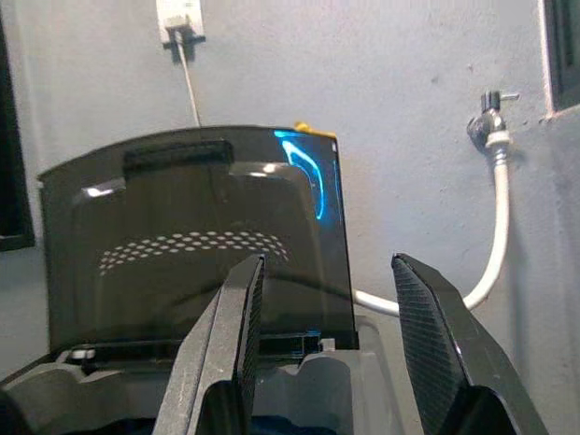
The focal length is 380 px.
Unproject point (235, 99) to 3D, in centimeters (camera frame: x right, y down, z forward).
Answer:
(-9.3, -20.2, 64.7)

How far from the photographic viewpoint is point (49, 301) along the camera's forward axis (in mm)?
543

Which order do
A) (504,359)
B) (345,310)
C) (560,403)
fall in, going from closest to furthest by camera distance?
(504,359) < (345,310) < (560,403)

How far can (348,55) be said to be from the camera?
0.621 m

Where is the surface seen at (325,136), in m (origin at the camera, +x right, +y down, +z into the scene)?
(0.044, -0.100, 0.466)

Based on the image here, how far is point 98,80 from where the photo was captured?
67.5 centimetres

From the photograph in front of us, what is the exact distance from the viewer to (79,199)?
518 millimetres

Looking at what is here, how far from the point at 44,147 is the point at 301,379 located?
0.613 meters

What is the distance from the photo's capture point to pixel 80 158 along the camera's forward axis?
51.2 cm

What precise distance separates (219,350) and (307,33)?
0.644 meters

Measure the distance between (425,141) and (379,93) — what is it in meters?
0.108

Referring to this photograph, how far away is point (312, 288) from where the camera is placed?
479 mm

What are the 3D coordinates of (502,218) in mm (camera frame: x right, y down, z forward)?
(299, 2, 529)

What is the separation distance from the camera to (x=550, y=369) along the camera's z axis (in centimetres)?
60.6

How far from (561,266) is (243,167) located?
52.0 centimetres

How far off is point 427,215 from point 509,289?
176mm

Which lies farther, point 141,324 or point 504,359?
point 141,324

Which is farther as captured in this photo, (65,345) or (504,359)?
(65,345)

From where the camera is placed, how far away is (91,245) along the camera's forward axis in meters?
0.521

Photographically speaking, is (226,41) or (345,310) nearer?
(345,310)

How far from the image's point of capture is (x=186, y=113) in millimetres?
658

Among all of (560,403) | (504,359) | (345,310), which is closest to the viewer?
(504,359)

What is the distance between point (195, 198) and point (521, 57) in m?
0.548
